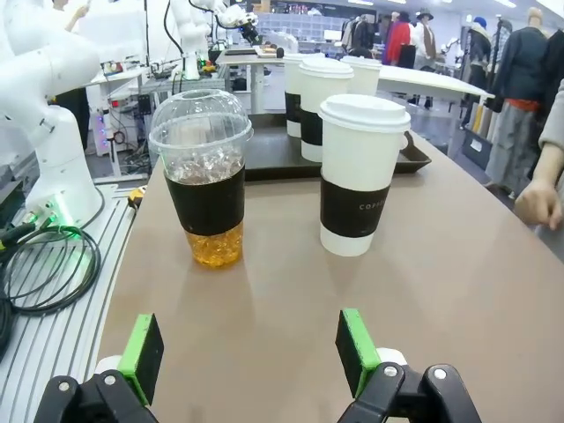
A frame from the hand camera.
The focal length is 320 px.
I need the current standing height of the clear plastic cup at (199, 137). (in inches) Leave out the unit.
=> 7
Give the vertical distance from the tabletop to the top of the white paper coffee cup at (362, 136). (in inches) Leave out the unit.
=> 7
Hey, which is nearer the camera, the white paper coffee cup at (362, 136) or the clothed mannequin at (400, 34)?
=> white paper coffee cup
